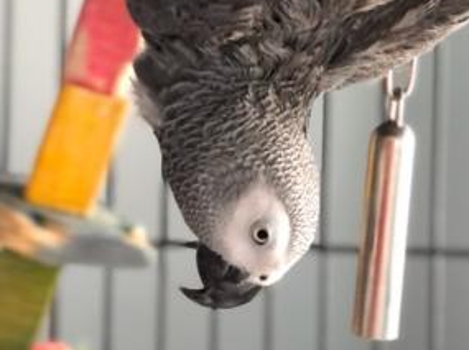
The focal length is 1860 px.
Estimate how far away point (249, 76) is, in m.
0.676
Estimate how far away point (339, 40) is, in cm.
67.2
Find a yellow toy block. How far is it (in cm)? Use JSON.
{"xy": [76, 150], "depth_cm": 73.9}
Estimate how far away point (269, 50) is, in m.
0.667
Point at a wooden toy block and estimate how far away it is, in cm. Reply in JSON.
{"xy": [102, 36], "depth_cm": 75.3}
